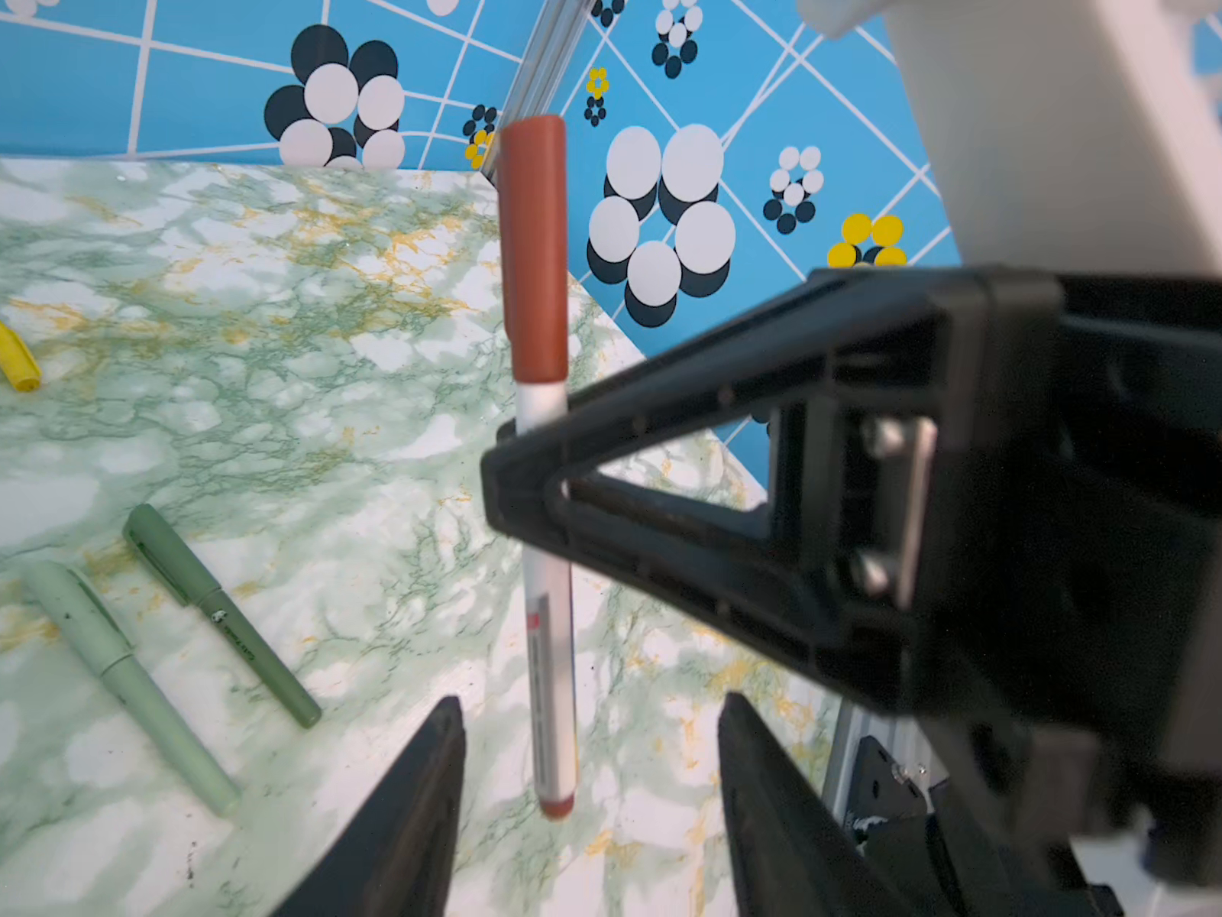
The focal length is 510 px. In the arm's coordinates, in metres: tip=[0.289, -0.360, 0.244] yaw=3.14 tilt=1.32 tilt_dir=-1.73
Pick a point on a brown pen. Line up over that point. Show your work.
Brown pen: pixel (552, 636)
Where the gripper would land: (329, 890)
Offset right in the image ~ -0.004 m
Offset up in the image ~ 0.016 m
Image right, in the arm's axes = (cos(yaw), sin(yaw)) = (cos(3.14), sin(3.14)) = (-1.000, 0.002)
Image up, in the arm's axes = (-sin(yaw), cos(yaw)) = (-0.002, -1.000)
Move = offset right * image right + offset up * image up = -0.004 * (-1.000, 0.002) + 0.016 * (-0.002, -1.000) = (0.004, -0.016) m
New position = tip + move = (0.289, -0.360) + (0.004, -0.016) = (0.293, -0.376) m
Distance to move = sqrt(0.004**2 + (-0.016)**2) = 0.016 m
Already lined up (within 0.02 m)? 0.016 < 0.02, so yes
